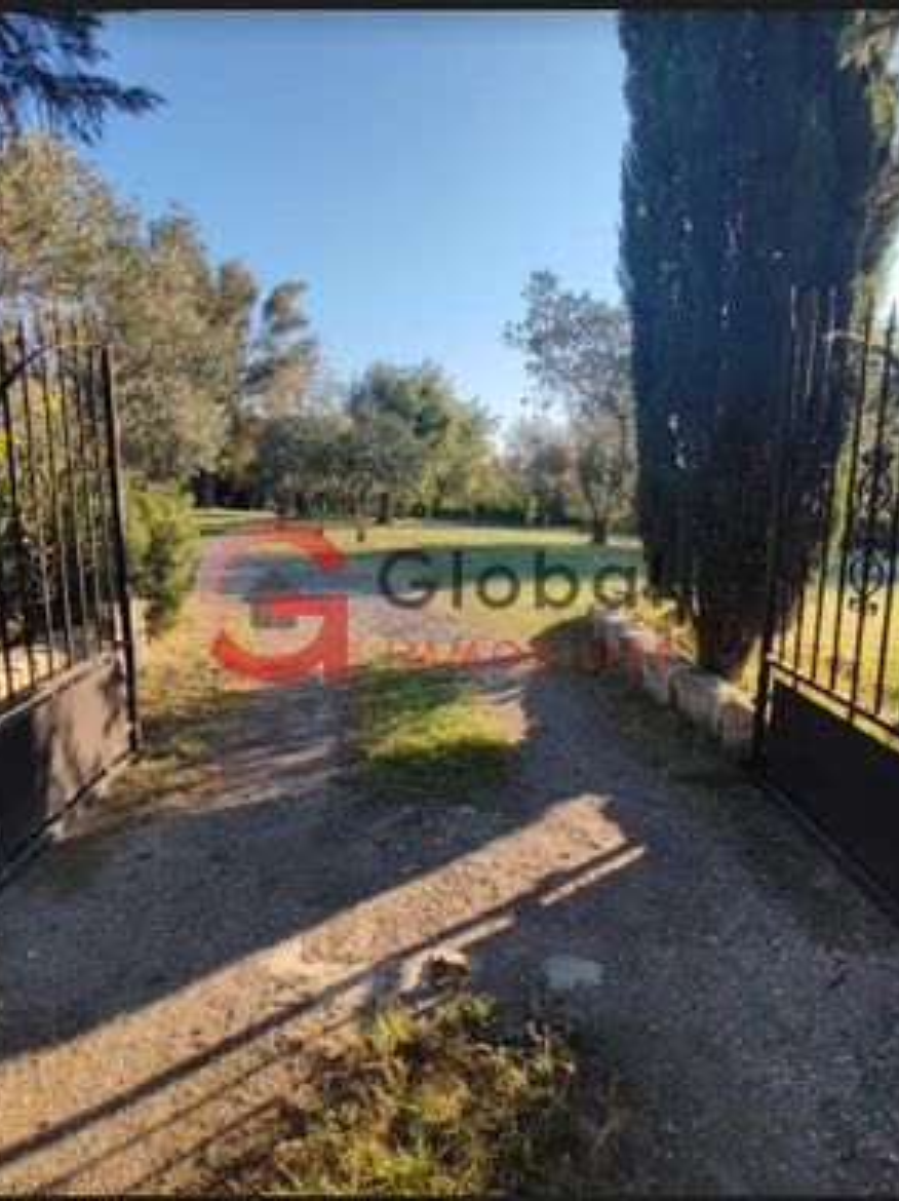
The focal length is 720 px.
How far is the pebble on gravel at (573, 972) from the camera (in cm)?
268.0
